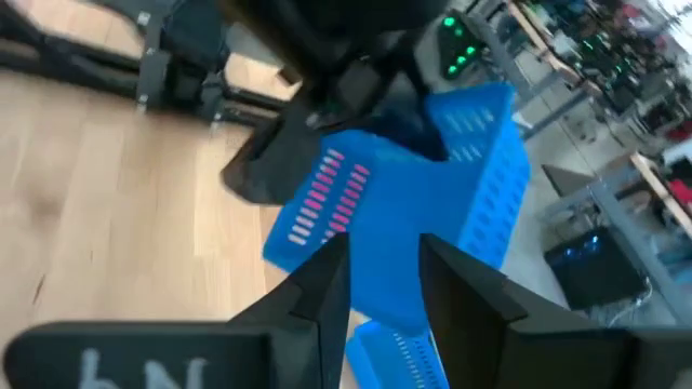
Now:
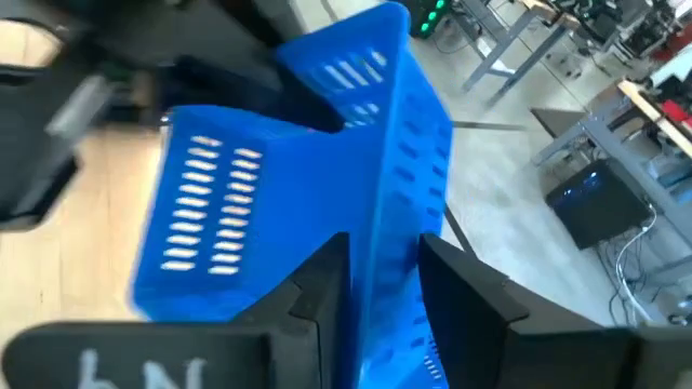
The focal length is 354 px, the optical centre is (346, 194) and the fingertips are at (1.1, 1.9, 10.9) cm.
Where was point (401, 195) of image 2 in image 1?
[479, 229]
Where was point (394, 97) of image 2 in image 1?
[495, 146]
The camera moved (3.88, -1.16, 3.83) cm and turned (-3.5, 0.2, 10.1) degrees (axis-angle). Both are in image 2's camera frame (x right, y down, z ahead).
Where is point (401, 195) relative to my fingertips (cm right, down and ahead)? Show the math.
In image 1: (479, 229)
Lens distortion: small
Without the rotation = (479, 229) rotated by (3.5, -0.2, -10.1) degrees = (479, 184)
Shift in x = 479 - 401 = 78 px
Pixels from centre = 479 - 346 = 133 px
Depth = (focal length · move right - pixels from centre · move ahead) / shift = (354 · 3.88 - 133 · 3.83) / 78 = (1373.52 - 509.39) / 78 = 864.13 / 78 = 11.1 cm
Right of the camera = (x - centre x) · depth / focal length = (401 - 346) · 11.1 / 354 = 1.7 cm
Down from the camera = (y - centre y) · depth / focal length = (195 - 194) · 11.1 / 354 = 0.0 cm
Offset = (right, down, depth) - fingertips = (1.7, 0.0, 11.1) - (1.1, 1.9, 10.9) = (0.6, -1.9, 0.2) cm
If I closed now, would that point be between the fingertips? maybe
